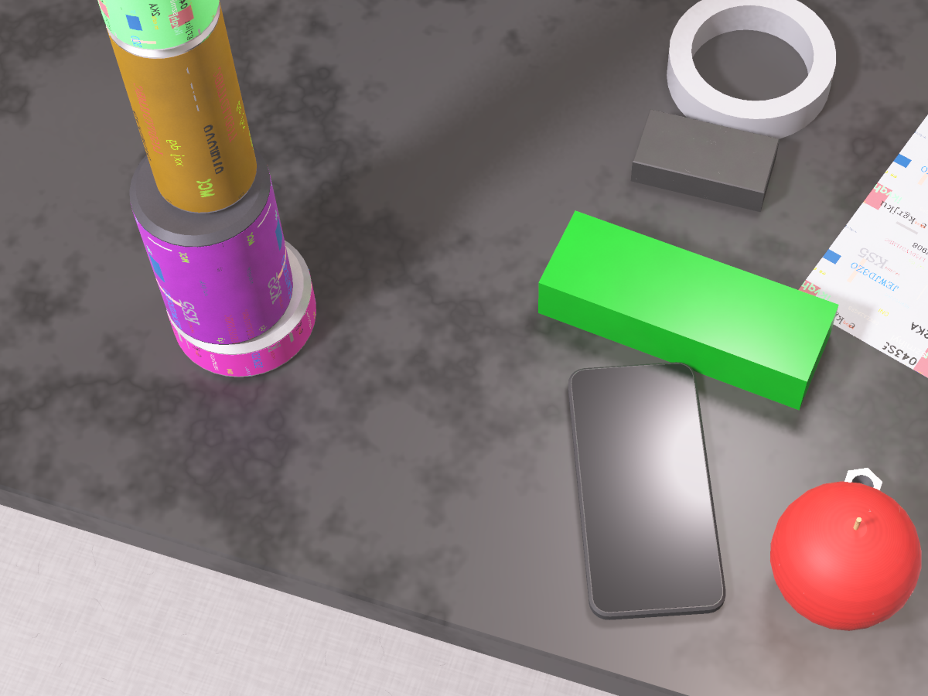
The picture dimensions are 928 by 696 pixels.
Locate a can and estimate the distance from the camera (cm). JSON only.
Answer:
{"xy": [191, 119], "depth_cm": 84.9}

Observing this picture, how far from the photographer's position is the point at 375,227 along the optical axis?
1088mm

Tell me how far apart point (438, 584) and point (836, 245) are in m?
0.320

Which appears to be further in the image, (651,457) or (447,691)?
(447,691)

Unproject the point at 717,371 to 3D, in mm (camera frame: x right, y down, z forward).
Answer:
(145, 13, 1020)

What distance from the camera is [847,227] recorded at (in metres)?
1.076

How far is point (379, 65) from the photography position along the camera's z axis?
1150 mm

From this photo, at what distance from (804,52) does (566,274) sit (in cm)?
24.0

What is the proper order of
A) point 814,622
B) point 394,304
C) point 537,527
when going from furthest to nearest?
1. point 394,304
2. point 537,527
3. point 814,622

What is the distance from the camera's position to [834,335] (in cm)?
104.0

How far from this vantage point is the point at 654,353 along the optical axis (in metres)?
1.035

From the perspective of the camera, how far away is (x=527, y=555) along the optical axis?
978 mm

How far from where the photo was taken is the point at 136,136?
3.702 ft

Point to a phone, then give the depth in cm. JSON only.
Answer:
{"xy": [645, 492], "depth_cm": 98.5}

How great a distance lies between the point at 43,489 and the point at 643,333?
35.1 cm

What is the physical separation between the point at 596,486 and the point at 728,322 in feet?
0.393

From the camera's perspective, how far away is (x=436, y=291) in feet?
3.490

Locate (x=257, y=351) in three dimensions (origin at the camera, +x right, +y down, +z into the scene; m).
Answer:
(-0.117, 0.002, 1.013)

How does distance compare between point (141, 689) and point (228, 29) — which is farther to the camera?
point (141, 689)
